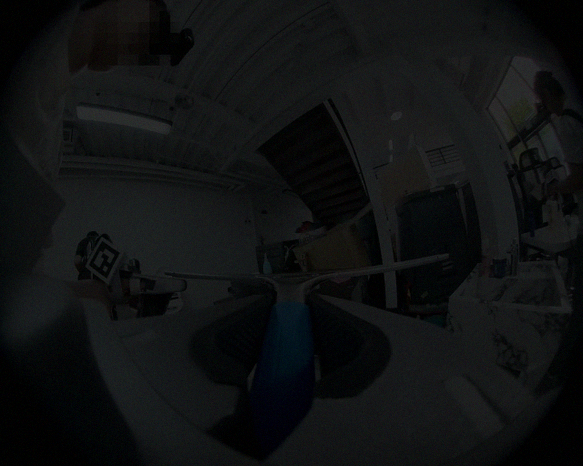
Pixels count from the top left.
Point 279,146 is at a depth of 6.5 ft.
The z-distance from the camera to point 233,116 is 4.5 ft.
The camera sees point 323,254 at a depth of 3.5 ft.
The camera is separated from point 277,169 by 7.8 ft.
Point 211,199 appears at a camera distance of 8.5 ft.
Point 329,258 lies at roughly 3.5 ft from the camera.
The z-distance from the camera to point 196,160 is 6.8 ft.
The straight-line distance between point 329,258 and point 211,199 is 8.7 ft.
